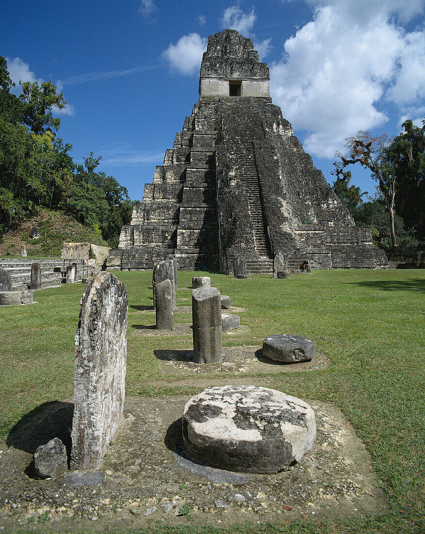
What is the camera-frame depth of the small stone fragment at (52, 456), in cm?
234.0
